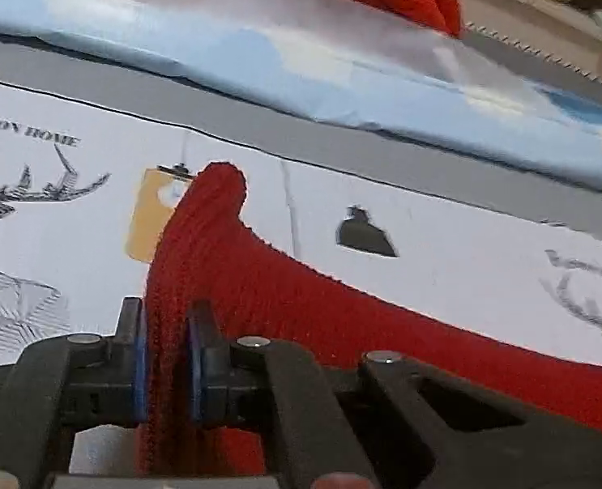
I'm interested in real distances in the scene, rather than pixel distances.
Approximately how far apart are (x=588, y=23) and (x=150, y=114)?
1.27m

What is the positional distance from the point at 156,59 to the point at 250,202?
23.6 cm

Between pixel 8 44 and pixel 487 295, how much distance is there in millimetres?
551

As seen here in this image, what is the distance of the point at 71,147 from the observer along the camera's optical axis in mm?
473

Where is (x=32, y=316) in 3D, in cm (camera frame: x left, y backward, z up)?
(15.7, -33.3, -4.6)

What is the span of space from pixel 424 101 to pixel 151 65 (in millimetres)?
369

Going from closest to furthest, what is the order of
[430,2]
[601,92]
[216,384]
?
[216,384] < [430,2] < [601,92]

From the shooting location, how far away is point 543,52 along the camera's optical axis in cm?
138.7

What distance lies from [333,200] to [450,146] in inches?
10.11

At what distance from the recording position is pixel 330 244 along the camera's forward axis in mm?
504

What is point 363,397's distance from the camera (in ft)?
0.32

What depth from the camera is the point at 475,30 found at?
1.32 meters

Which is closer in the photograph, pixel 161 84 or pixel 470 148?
pixel 161 84

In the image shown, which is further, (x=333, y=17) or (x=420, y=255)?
(x=333, y=17)

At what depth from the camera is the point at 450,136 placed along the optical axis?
744 mm

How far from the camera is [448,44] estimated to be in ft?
2.77

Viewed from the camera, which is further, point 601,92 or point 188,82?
point 601,92

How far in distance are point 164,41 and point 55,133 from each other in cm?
22.6

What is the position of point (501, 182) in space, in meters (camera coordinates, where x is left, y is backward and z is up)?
(-0.252, -0.721, 0.070)

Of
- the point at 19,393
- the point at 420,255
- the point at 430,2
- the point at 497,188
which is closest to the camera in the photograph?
the point at 19,393

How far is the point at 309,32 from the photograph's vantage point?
789 mm

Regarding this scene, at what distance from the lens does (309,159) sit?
60.4cm

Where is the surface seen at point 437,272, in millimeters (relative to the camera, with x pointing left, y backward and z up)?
(-121, -526, -26)
